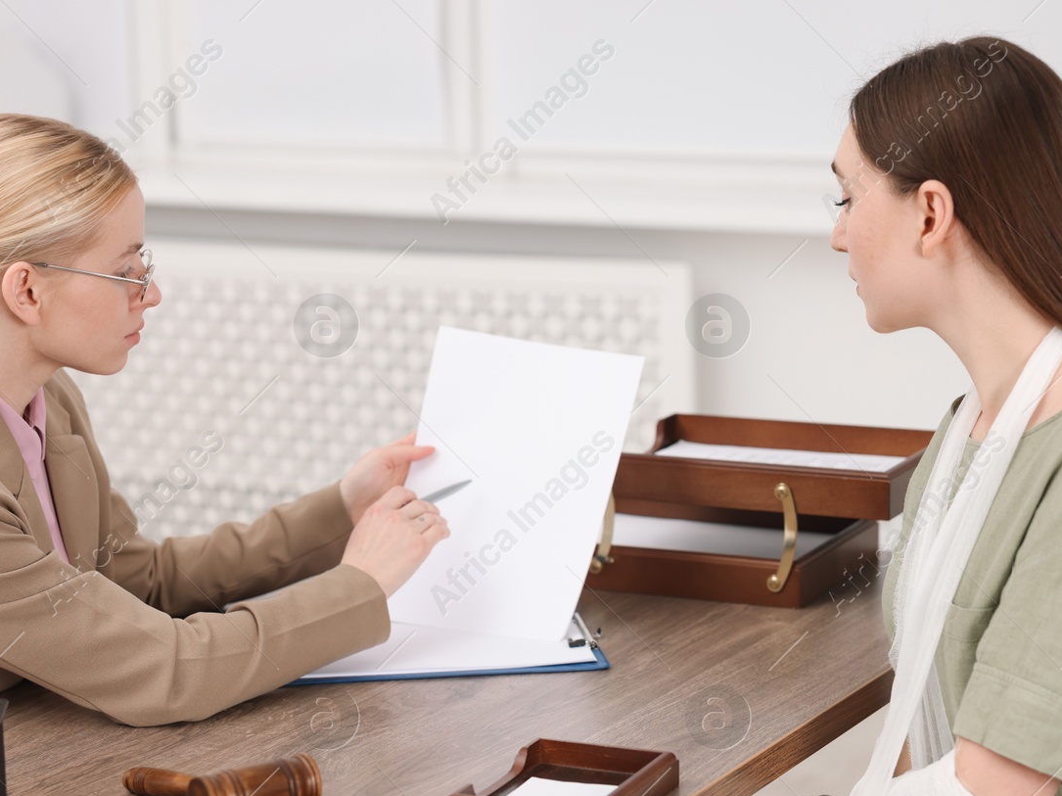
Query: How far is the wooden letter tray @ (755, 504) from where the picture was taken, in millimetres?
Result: approx. 2549 mm
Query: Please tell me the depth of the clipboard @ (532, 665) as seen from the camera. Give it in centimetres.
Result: approx. 231.1 cm
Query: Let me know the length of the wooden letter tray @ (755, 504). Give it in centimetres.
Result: approx. 30.4 cm
